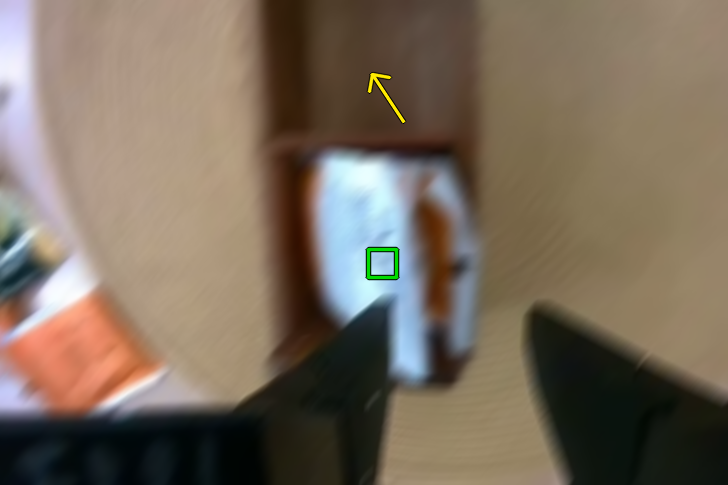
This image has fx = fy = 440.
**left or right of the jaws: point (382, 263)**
Left.

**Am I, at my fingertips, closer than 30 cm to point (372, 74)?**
Yes.

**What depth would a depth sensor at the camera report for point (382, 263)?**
13.0 cm.

